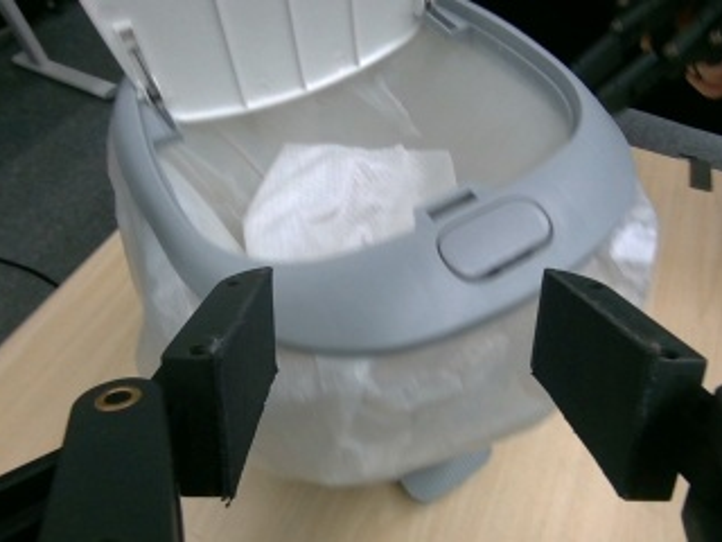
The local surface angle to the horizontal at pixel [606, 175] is 17 degrees.
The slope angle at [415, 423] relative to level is 71 degrees.
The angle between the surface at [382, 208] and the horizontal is 19 degrees.
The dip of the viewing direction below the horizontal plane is 54 degrees.
